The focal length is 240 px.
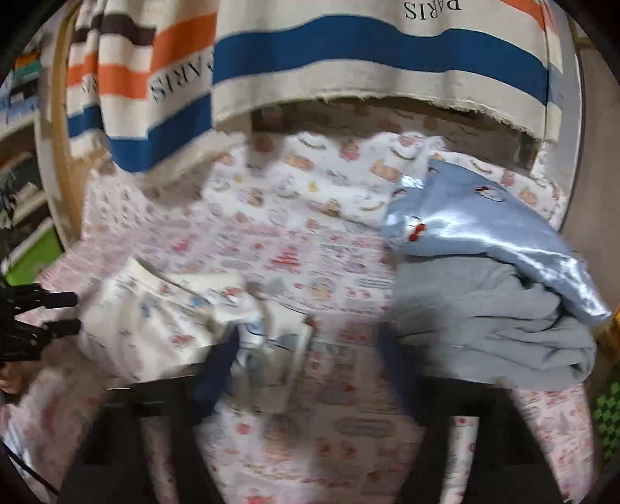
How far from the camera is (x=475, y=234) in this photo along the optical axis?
147mm

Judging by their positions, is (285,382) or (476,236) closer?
(476,236)

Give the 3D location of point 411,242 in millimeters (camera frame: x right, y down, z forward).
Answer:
(81, -15, 179)

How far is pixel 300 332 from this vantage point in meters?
0.210

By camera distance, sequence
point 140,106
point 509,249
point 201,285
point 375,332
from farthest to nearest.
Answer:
point 140,106, point 201,285, point 375,332, point 509,249

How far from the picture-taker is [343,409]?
0.491 feet

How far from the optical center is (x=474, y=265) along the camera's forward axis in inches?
5.94

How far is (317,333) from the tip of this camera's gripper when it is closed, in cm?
8.6

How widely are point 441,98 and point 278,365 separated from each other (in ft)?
1.222

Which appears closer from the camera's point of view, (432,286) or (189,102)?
(432,286)

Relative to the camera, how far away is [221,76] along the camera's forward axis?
0.196 metres

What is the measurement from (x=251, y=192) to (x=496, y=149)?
0.440 metres

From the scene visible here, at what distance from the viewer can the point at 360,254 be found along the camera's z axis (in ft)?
1.032

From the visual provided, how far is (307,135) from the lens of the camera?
309mm

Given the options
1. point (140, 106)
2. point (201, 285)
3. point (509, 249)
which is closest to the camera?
point (509, 249)

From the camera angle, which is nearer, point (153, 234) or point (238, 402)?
point (238, 402)

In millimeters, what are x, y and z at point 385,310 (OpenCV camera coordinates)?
(77, 50, 233)

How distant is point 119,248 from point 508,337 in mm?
563

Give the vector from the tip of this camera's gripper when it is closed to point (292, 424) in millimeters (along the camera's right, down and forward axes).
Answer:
(-14, 79, 11)

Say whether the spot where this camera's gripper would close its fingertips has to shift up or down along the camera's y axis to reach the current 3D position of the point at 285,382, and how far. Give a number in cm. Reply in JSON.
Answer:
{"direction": "down", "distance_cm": 5.8}

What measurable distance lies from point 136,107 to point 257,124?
0.230m

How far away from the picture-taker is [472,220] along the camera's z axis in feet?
0.492

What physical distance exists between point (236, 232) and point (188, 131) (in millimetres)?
187

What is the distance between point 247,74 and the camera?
20.3 centimetres

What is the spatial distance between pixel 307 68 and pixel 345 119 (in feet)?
0.587

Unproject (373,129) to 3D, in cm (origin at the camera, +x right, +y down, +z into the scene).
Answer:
(11.2, -23.4, 36.6)

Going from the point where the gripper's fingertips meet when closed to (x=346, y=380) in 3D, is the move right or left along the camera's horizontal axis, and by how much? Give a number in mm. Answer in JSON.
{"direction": "right", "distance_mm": 27}
